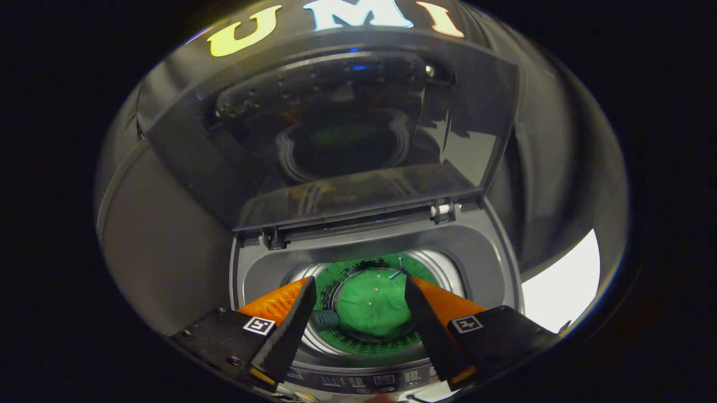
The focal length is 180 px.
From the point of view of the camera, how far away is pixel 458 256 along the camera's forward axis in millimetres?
250

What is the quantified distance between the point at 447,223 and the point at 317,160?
18.1cm

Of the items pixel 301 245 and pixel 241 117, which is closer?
pixel 241 117

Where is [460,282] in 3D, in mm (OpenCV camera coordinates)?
(162, 140, 253)

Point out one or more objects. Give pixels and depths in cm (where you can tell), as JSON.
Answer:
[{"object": "grey top-loading washing machine", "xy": [488, 262], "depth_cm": 19.2}, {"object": "control panel", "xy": [381, 382]}, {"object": "steel drum", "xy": [442, 271], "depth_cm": 27.2}]

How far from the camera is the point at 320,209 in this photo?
0.682ft

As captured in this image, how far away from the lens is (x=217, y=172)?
137mm

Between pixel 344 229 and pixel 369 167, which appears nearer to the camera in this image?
pixel 369 167

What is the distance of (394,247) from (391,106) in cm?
20.5

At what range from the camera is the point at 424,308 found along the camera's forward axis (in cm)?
9.6

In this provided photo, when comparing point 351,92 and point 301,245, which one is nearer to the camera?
point 351,92

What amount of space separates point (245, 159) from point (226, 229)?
0.144 m

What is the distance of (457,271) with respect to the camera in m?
0.262

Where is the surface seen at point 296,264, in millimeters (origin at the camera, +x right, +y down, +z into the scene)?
(-101, 96, 254)

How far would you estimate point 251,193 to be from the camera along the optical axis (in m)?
0.172

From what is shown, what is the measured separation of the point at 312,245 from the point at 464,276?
232mm

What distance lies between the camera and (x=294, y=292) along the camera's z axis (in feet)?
0.385

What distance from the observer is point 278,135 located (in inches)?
4.89
